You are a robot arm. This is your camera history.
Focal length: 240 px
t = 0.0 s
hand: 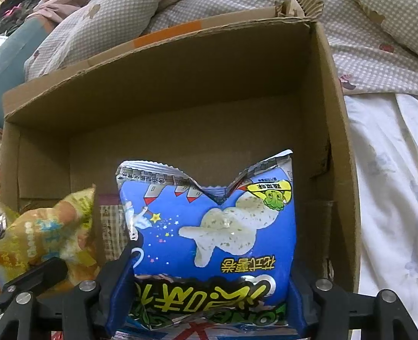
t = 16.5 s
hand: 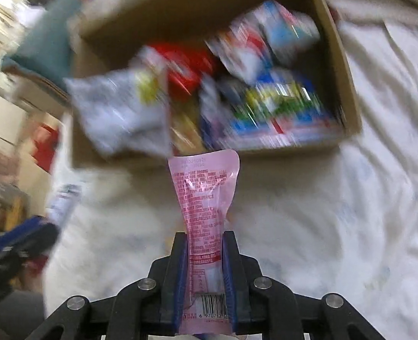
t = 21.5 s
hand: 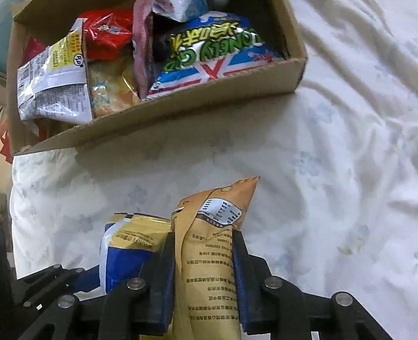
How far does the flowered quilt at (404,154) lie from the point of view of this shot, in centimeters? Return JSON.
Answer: {"result_cm": 13.0}
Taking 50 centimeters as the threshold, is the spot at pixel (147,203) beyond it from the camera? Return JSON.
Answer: {"result": false}
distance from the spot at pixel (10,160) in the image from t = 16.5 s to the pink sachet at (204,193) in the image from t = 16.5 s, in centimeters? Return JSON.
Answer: {"result_cm": 248.1}
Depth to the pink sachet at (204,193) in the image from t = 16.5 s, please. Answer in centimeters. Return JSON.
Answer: {"result_cm": 13.2}
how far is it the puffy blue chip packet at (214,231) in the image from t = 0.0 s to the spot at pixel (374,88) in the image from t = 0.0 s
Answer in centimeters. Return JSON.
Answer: {"result_cm": 25.0}
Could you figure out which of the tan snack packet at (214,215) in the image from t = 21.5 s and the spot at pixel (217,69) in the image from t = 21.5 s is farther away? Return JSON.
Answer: {"result": "spot at pixel (217,69) in the image from t = 21.5 s"}
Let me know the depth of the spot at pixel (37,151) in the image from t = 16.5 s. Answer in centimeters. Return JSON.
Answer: {"result_cm": 89.6}
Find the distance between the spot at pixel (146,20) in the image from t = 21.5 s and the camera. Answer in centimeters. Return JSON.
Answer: {"result_cm": 15.4}
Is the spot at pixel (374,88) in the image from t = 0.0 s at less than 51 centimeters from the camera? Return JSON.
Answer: {"result": true}
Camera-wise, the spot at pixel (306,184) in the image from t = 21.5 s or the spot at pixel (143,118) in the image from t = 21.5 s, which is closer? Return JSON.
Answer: {"result": "spot at pixel (306,184) in the image from t = 21.5 s"}
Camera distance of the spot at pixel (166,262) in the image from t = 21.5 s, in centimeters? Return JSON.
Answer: {"result_cm": 9.1}
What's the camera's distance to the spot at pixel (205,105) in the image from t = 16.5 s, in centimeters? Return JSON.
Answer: {"result_cm": 25.9}
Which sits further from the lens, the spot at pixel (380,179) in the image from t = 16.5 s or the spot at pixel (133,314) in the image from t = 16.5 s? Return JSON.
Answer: {"result": "spot at pixel (380,179) in the image from t = 16.5 s"}
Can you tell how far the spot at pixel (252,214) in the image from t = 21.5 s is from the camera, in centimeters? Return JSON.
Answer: {"result_cm": 17.6}
